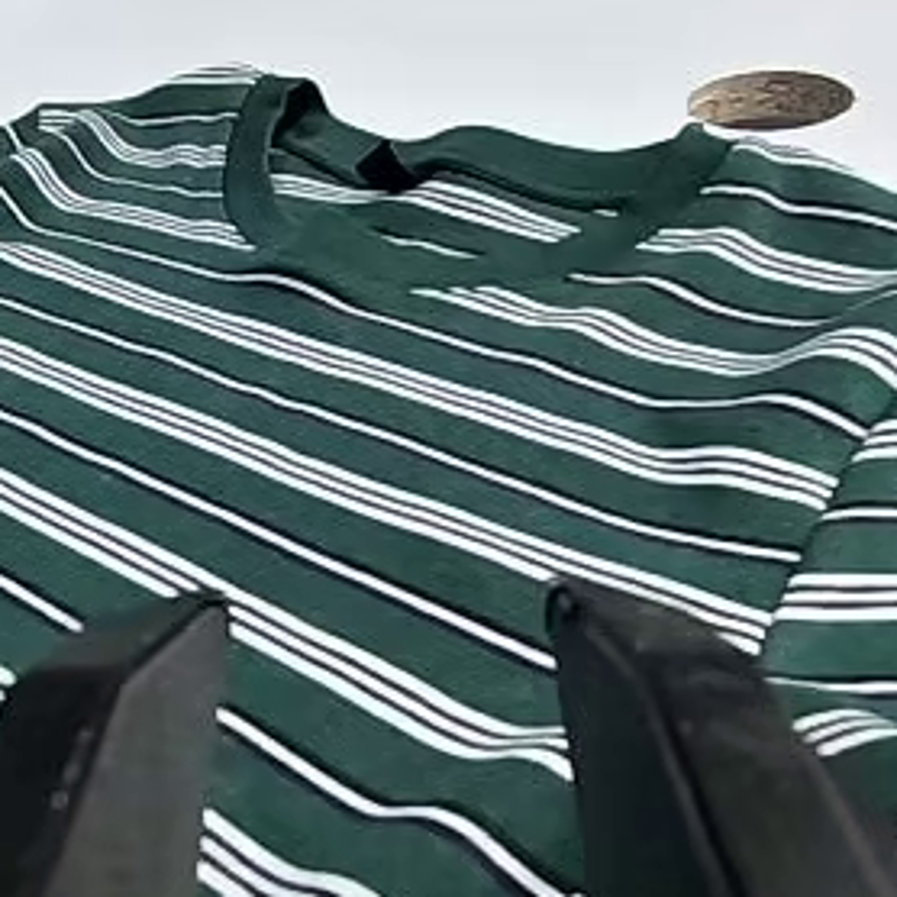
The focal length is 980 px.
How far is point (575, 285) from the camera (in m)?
0.252
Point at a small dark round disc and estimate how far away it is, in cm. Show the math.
Pixel: (772, 95)
Edges: (688, 101), (853, 101)
Span in the image = 853 - 688 = 165 px
Actual span ≈ 4.9 cm
Distance = focal length * actual span / span in the image = 980 * 4.9 / 165 = 29.1 cm
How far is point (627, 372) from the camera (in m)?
0.222
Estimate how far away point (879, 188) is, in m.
0.254
